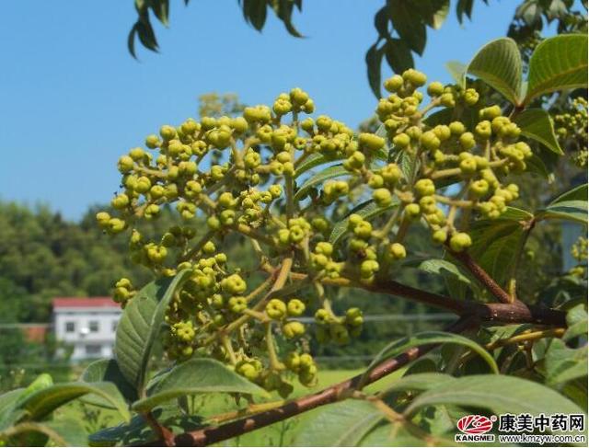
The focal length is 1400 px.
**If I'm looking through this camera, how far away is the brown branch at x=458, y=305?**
Roughly 40 centimetres from the viewpoint.

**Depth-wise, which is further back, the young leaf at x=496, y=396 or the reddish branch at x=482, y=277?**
The reddish branch, I'd say.

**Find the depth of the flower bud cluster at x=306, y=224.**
37 centimetres, roughly.

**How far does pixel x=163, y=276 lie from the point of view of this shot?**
Its depth is about 38 centimetres.

